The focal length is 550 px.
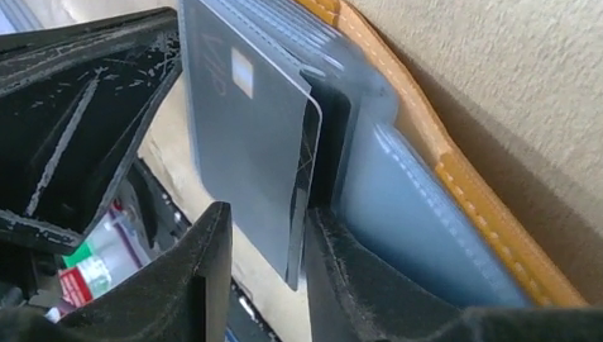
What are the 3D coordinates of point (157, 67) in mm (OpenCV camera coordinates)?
(-47, -34, 176)

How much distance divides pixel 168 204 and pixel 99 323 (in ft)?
0.87

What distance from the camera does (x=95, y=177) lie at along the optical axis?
18.3 centimetres

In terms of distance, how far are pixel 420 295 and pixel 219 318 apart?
4.8cm

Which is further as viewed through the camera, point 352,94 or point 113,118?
point 113,118

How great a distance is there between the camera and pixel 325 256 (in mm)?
104

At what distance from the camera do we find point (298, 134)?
124mm

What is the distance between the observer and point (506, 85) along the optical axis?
93 mm

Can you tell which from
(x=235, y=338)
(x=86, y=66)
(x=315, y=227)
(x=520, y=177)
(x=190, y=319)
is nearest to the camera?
(x=190, y=319)

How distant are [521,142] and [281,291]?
6.29 inches

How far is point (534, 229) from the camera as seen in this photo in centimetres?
10.3

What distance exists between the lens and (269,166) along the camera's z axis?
0.14m

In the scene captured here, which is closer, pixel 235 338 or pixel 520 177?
pixel 520 177

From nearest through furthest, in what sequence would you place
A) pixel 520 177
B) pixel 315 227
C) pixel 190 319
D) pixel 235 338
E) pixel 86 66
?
pixel 190 319 < pixel 520 177 < pixel 315 227 < pixel 86 66 < pixel 235 338

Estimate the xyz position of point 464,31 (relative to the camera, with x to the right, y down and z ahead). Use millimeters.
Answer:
(28, -24, 95)

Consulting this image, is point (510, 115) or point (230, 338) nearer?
point (510, 115)

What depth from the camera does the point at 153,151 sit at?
31.4cm

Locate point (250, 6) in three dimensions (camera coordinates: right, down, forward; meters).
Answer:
(-0.011, -0.036, 0.121)

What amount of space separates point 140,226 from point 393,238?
299 millimetres

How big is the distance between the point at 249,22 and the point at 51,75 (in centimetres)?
7.1

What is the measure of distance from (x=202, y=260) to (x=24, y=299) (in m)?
0.10

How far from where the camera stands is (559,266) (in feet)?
0.33

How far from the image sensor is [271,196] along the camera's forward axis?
15.2 centimetres
